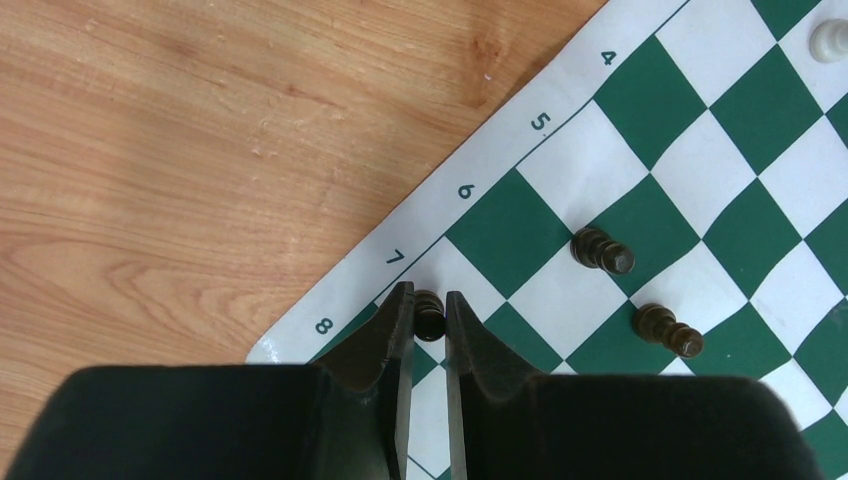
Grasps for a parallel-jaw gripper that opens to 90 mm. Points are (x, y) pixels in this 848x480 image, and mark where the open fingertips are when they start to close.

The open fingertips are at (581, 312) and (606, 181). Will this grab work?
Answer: Yes

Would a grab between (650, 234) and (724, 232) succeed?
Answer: No

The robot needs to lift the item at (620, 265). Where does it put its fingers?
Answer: [[593, 298], [594, 197]]

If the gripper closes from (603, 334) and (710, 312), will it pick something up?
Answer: Yes

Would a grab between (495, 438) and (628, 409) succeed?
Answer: No

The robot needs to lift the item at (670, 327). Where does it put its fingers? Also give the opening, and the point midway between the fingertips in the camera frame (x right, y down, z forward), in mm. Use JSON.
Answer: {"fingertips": [[632, 363], [678, 285]], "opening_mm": 37, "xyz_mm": [91, 33, 174]}

